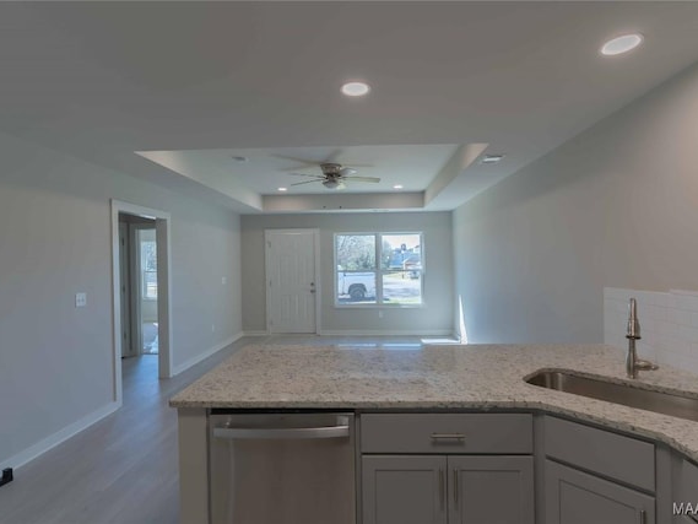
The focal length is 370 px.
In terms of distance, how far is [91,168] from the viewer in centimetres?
334

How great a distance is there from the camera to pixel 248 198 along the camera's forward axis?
5850mm

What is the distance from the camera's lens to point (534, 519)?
139 centimetres

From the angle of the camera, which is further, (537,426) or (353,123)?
(353,123)

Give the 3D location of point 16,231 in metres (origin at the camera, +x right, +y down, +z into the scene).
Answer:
(-2.34, -0.22, 2.66)

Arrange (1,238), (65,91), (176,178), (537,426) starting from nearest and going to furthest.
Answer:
(537,426) < (65,91) < (1,238) < (176,178)

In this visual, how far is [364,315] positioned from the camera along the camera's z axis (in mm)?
6994

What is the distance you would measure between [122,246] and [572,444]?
20.3 feet

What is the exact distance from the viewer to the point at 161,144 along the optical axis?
2.81 meters

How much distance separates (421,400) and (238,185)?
4.73 m

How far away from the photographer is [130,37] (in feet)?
4.91

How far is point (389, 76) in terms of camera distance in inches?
71.1

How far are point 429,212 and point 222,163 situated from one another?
3930 millimetres

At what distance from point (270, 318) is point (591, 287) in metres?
5.65

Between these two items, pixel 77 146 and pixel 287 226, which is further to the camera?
pixel 287 226

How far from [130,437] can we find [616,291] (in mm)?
3746

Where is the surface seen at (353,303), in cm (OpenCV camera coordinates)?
(10, 80, 702)

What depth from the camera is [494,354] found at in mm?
2076

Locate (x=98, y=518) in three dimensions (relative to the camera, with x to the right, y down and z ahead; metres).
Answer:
(-1.39, 1.43, 2.08)

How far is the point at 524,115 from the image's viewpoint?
2.29m

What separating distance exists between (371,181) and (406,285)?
2926 mm

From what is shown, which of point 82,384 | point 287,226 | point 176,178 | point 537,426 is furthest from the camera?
point 287,226

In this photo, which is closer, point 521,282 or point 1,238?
point 1,238
